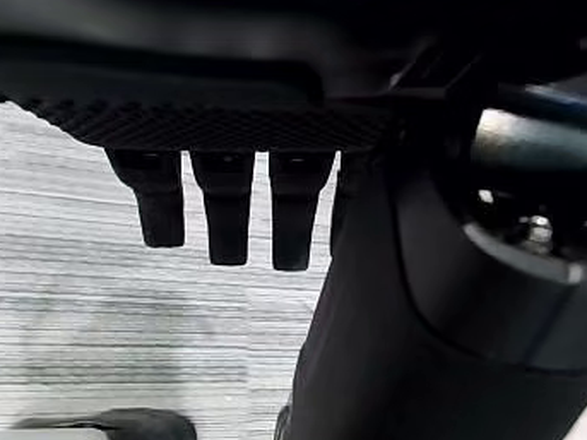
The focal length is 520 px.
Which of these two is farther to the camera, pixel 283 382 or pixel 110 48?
pixel 283 382

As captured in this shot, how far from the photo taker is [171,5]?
4.8 cm

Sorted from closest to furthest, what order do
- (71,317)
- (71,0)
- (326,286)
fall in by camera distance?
1. (71,0)
2. (326,286)
3. (71,317)

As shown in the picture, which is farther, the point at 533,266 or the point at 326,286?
the point at 326,286

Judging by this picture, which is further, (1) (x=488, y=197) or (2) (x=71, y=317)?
(2) (x=71, y=317)

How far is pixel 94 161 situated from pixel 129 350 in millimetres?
202

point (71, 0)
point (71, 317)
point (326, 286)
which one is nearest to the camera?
point (71, 0)

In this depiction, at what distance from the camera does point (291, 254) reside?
17.5cm

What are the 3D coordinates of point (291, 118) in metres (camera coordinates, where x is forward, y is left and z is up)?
(0.074, 0.000, 0.014)

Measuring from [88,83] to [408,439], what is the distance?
5.5cm

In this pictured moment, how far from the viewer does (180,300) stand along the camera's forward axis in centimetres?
54.8

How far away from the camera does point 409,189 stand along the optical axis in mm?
55

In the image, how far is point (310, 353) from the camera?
0.241ft

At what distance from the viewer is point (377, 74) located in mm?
55

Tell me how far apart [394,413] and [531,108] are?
37 millimetres

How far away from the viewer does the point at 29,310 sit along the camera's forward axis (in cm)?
50.1

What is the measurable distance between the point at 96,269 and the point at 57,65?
511mm

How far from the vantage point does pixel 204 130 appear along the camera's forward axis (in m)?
0.084

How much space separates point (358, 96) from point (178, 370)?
52.1 cm

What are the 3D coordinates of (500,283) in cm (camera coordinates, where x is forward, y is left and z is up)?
(4.9, -1.9, -0.6)

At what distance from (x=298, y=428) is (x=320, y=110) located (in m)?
0.046

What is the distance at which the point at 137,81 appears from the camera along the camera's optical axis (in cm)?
5.6

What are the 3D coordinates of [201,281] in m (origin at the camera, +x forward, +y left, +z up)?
(0.559, 0.101, -0.068)
